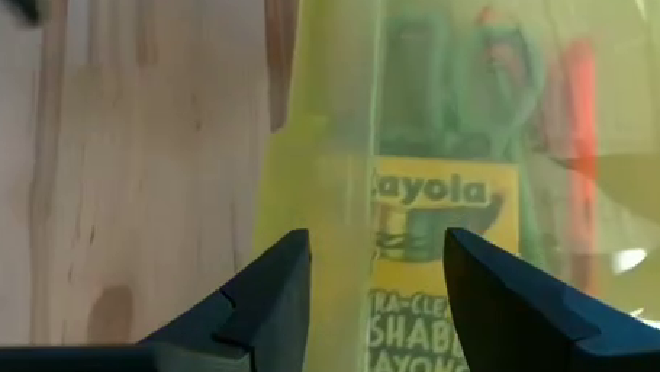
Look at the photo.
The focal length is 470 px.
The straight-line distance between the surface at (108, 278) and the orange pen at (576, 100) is twenty-two centimetres.
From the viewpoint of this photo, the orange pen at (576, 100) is twenty-one centimetres away.
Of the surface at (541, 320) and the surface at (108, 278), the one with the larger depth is the surface at (108, 278).
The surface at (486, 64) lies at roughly twenty-one centimetres from the camera.
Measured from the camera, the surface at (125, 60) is twenty-one centimetres away.
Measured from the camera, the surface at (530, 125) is twenty-one centimetres away.
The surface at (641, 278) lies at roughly twenty centimetres from the camera.
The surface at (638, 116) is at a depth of twenty-two centimetres.
